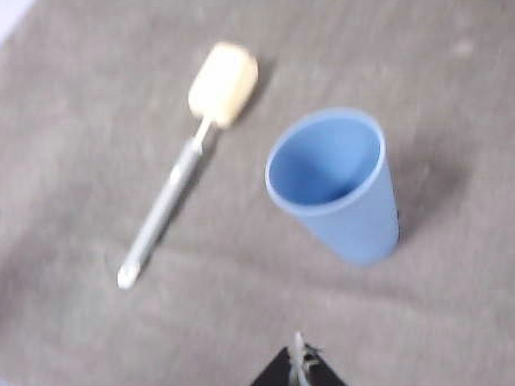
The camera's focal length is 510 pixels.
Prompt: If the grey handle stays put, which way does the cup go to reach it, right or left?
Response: Left

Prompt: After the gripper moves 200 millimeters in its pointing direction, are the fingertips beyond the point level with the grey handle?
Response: No

